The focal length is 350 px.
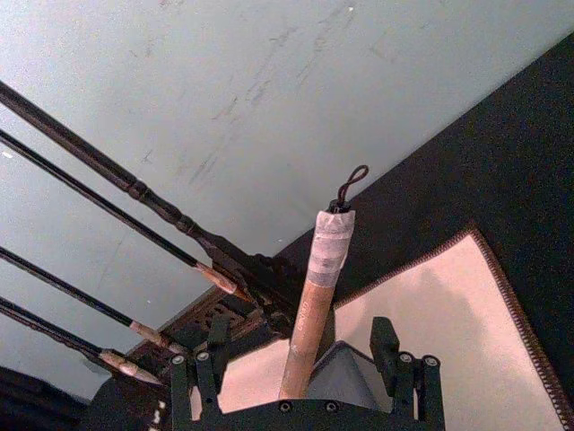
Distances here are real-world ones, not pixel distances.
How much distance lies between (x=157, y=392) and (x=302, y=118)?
0.363 meters

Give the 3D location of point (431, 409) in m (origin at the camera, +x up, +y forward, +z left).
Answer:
(-0.063, 0.114, -0.048)

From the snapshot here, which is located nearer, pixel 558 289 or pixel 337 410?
pixel 337 410

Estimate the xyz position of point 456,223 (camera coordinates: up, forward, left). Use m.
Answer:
(-0.006, 0.278, -0.136)

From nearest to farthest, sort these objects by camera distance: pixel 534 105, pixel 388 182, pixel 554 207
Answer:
pixel 554 207 → pixel 534 105 → pixel 388 182

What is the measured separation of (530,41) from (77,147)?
381 millimetres

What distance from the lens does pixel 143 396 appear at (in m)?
0.411

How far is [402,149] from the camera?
39.2 cm

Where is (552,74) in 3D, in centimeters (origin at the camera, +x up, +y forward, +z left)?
(11.7, 29.0, -22.1)

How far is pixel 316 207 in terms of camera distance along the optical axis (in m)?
0.456

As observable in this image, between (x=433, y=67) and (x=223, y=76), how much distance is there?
0.679ft

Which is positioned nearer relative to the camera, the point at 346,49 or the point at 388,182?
the point at 346,49

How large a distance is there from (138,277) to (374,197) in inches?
16.31

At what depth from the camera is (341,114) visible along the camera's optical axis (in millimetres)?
374

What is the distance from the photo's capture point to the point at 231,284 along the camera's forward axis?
279 millimetres

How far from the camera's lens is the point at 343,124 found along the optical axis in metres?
0.382

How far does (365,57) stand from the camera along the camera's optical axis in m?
0.336

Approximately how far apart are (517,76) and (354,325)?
271mm

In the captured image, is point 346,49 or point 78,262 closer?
point 346,49

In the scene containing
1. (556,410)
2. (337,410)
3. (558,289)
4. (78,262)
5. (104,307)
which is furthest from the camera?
(78,262)

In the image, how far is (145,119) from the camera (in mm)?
404

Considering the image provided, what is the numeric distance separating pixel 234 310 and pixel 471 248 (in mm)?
202

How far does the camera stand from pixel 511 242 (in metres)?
0.231
